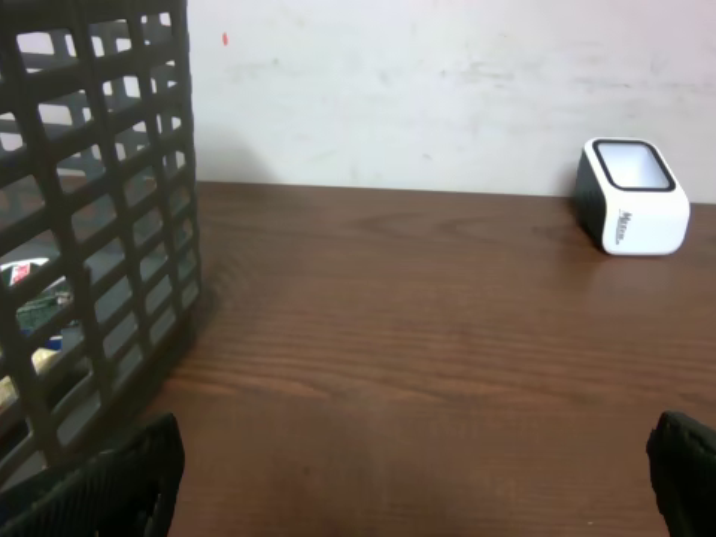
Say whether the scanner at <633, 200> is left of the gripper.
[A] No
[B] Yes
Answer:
[A]
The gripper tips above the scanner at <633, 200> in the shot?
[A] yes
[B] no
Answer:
[B]
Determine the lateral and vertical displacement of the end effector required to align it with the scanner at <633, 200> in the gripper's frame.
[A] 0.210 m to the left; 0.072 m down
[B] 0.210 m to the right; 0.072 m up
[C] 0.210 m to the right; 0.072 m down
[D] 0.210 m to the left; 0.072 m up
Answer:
[C]
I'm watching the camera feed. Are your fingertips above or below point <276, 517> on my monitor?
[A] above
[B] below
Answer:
[A]
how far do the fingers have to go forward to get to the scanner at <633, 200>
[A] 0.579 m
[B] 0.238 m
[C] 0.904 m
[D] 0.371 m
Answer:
[D]
